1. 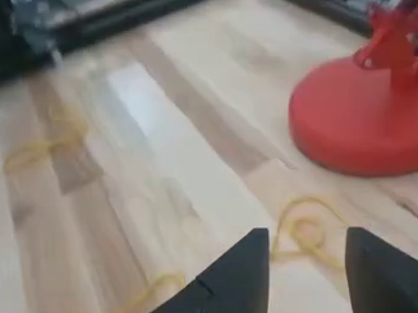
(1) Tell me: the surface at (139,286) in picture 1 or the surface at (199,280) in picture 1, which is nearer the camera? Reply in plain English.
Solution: The surface at (199,280) in picture 1, by the look of it.
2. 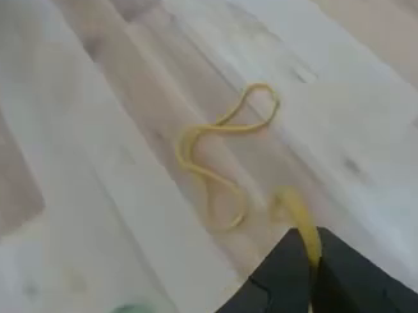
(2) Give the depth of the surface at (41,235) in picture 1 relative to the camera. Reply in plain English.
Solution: The camera is 349 mm from the surface at (41,235) in picture 1.
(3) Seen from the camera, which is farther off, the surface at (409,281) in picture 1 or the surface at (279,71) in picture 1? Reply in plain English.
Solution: Probably the surface at (279,71) in picture 1.
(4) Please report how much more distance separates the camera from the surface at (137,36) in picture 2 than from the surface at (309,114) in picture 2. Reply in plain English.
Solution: The surface at (137,36) in picture 2 is 83 mm farther back.
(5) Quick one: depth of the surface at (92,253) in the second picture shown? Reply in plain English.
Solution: That's 297 mm.
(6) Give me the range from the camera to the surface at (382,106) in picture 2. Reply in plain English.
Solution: It's 280 mm away.
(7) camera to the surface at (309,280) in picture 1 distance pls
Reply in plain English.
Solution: Looks like 256 mm.
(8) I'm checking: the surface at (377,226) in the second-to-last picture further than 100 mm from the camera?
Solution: yes
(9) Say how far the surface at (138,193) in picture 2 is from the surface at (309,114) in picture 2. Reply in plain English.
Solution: That's roughly 135 mm.
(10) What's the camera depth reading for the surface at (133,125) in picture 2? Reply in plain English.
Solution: The surface at (133,125) in picture 2 sits about 335 mm away.
